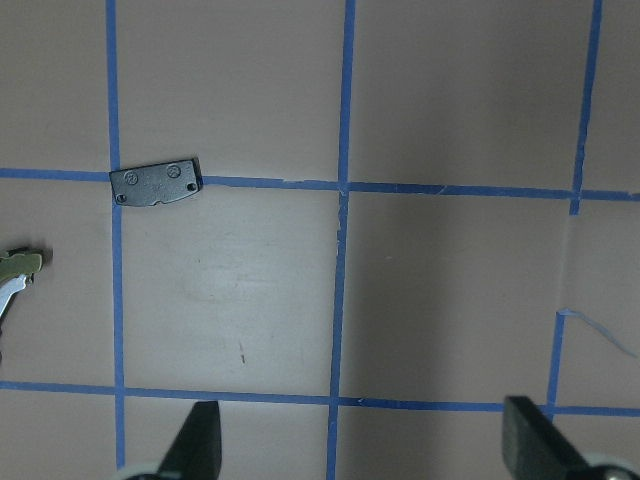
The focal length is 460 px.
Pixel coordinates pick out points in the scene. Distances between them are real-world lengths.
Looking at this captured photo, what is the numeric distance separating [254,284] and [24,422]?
31.5 cm

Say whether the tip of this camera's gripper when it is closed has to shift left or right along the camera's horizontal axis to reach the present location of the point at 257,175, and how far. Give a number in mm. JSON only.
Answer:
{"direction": "left", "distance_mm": 81}

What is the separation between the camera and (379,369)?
514 millimetres

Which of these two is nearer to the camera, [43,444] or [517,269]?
[517,269]

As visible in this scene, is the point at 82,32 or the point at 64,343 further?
the point at 64,343

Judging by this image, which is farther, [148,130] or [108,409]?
[108,409]

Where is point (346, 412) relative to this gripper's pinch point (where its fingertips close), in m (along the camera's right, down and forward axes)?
(0.014, 0.135, 0.362)

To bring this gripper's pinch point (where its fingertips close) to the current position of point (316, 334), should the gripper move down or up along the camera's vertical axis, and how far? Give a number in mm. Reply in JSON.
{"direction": "down", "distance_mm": 44}

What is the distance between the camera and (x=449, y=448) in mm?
526

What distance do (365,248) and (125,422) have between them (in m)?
0.338

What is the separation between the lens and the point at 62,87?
47.7 centimetres

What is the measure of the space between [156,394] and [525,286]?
0.425 metres

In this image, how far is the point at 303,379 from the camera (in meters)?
0.518

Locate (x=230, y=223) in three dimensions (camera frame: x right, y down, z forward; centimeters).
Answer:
(-9.8, -2.0, 49.4)

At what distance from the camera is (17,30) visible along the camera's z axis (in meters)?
0.469

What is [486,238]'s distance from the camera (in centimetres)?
49.2

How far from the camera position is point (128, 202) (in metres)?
0.483

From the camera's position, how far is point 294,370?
0.516m

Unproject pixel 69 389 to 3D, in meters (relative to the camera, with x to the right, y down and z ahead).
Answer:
(-0.287, 0.167, 0.524)

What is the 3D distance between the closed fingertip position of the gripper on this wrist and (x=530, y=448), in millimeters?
56

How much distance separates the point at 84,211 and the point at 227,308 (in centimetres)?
18.4

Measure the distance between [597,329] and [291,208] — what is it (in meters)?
0.357

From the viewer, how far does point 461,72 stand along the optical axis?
46.9cm

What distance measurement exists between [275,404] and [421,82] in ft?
1.250

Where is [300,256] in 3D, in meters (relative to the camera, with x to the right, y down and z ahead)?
(-0.024, 0.016, 0.498)
